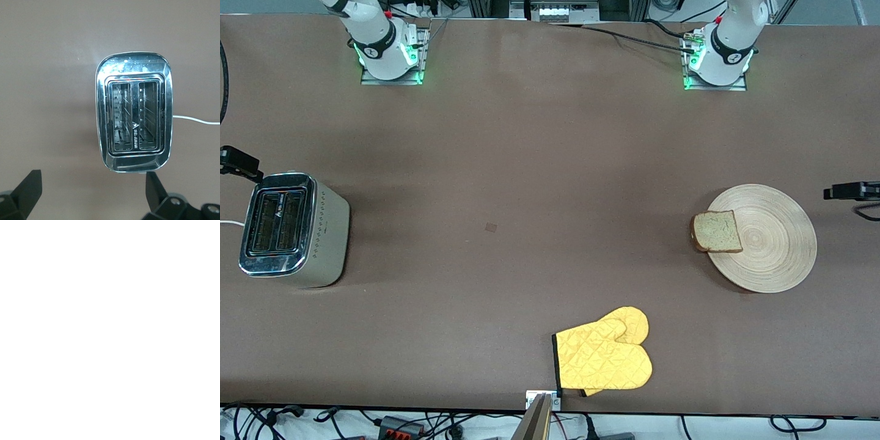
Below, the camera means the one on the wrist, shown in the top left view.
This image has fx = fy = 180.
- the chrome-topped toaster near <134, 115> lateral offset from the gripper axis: 6.8 centimetres to the right
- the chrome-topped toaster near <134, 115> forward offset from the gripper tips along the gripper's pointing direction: 19.9 centimetres
